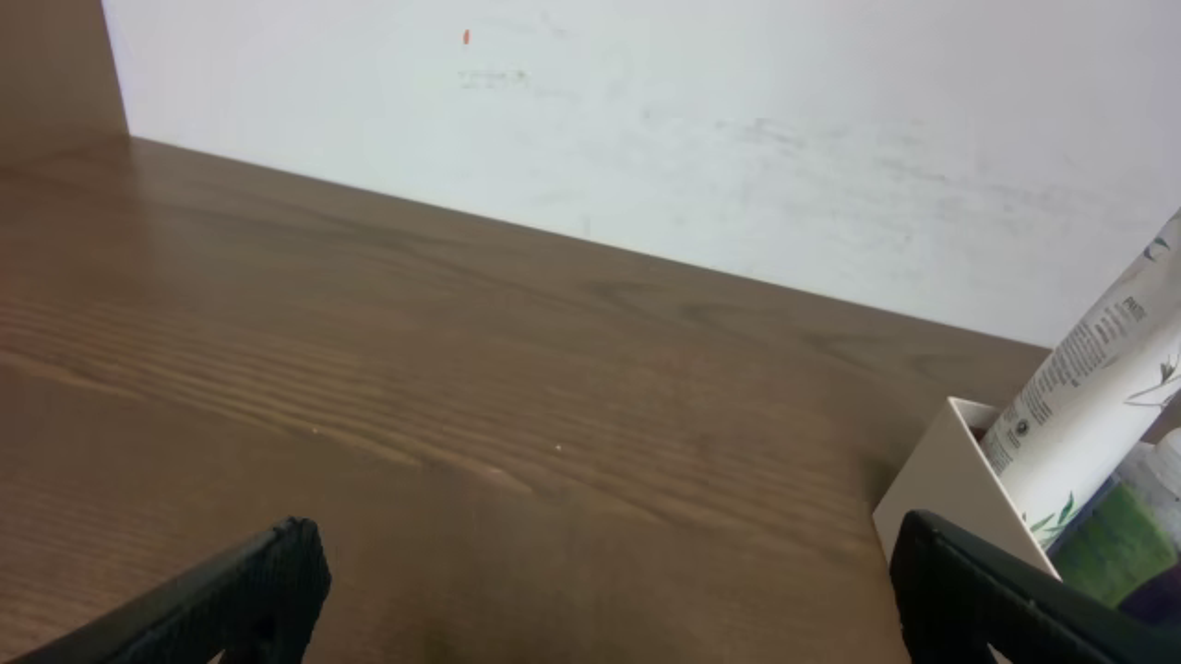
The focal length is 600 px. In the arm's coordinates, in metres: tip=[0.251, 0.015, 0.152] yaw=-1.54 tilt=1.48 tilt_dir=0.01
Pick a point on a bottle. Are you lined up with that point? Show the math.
Bottle: at (1093, 399)
Going straight down, the gripper lands: below the picture
Offset right in the picture ≈ 0.212 m
Offset up in the picture ≈ 0.128 m
Picture right, in the arm's axes = (cos(yaw), sin(yaw)) = (cos(-1.54), sin(-1.54)) = (0.031, -1.000)
Picture up, in the arm's axes = (-sin(yaw), cos(yaw)) = (1.000, 0.031)
Move = offset right * picture right + offset up * picture up = 0.212 * (0.031, -1.000) + 0.128 * (1.000, 0.031) = (0.135, -0.208) m
Goal = tip + move = (0.251, 0.015) + (0.135, -0.208) = (0.386, -0.193) m
Length of the move = sqrt(0.135^2 + (-0.208)^2) = 0.248 m
Lined up (within 0.02 m)? 0.248 >= 0.02, so no
